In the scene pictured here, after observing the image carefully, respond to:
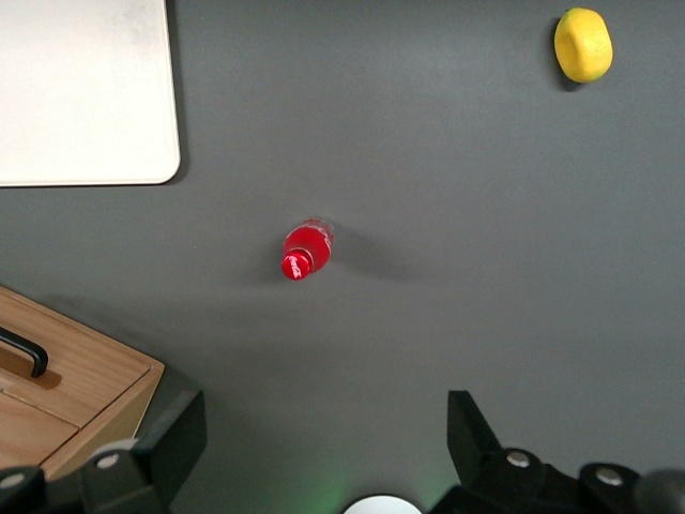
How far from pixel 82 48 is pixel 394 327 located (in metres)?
0.551

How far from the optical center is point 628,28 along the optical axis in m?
0.512

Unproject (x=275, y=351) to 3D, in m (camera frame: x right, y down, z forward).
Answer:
(-0.105, 0.138, 0.606)

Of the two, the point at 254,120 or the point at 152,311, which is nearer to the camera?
the point at 254,120

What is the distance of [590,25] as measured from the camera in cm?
48.1

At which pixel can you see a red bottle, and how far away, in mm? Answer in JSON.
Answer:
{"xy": [307, 250], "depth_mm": 405}

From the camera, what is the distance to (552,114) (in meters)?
0.534

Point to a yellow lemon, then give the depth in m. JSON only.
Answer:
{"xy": [583, 45], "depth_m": 0.483}

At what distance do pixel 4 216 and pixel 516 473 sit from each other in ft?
2.322

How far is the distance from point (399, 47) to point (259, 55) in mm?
178

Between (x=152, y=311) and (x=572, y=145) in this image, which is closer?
(x=572, y=145)

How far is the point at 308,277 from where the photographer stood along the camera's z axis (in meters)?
0.582

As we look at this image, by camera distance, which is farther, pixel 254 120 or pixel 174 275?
pixel 174 275

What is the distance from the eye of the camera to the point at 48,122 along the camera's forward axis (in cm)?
53.8

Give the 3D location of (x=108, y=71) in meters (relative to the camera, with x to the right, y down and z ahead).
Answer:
(-0.307, -0.240, 0.524)

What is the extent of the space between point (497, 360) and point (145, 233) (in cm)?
53.6

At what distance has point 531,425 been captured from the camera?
62.9cm

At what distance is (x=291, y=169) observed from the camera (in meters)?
0.550

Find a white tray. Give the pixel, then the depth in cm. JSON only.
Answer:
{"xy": [87, 96], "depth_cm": 53.1}

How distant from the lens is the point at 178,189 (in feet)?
1.827
